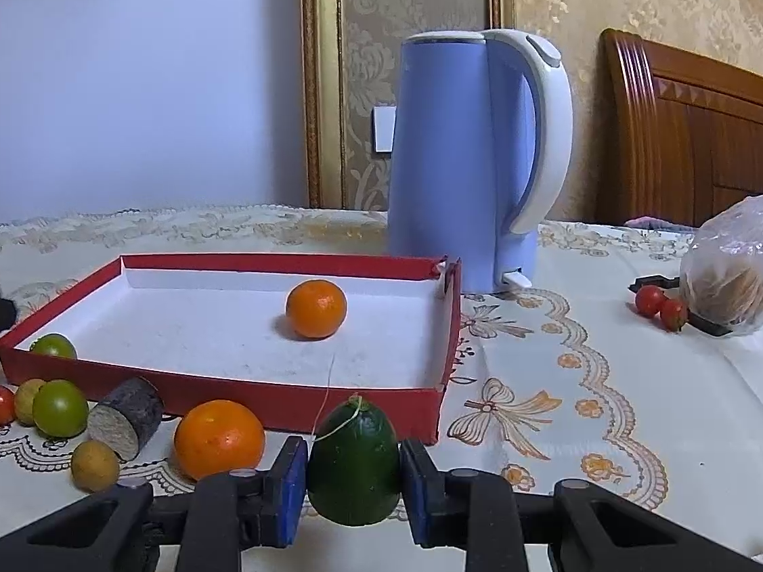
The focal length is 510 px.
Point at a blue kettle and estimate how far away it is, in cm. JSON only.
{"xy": [484, 104], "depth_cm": 38.1}
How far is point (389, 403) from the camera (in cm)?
25.3
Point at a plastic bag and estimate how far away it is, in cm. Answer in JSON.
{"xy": [739, 266], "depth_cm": 31.6}
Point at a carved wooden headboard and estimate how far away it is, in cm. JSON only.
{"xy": [709, 135], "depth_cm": 89.0}
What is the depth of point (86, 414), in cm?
27.1
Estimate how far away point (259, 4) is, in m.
0.881
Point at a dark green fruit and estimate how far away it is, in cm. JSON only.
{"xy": [352, 476], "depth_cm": 12.5}
